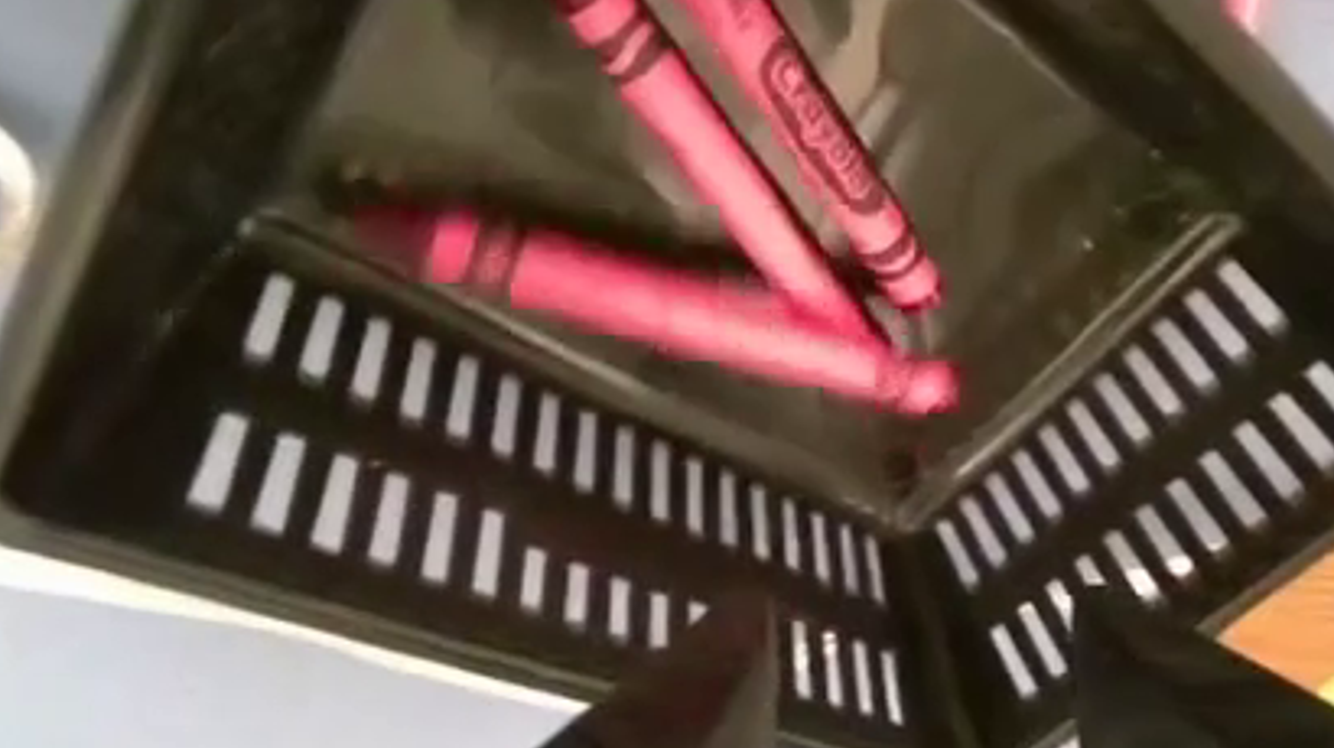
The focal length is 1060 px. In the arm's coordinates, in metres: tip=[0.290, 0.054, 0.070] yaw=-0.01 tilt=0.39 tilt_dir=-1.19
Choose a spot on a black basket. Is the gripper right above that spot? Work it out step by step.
Black basket: pixel (597, 512)
Going straight down, the gripper lands at: (819, 306)
Offset right in the picture ≈ -0.036 m
Offset up in the picture ≈ -0.024 m
Picture right, in the arm's axes = (cos(yaw), sin(yaw)) = (cos(-0.01), sin(-0.01)) = (1.000, -0.010)
Picture up, in the arm's axes = (-sin(yaw), cos(yaw)) = (0.010, 1.000)
Move = offset right * picture right + offset up * picture up = -0.036 * (1.000, -0.010) + (-0.024) * (0.010, 1.000) = (-0.036, -0.024) m
New position = tip + move = (0.290, 0.054) + (-0.036, -0.024) = (0.254, 0.030) m
Length of the move = sqrt((-0.036)^2 + (-0.024)^2) = 0.043 m
Lined up (within 0.02 m)? 0.043 >= 0.02, so no
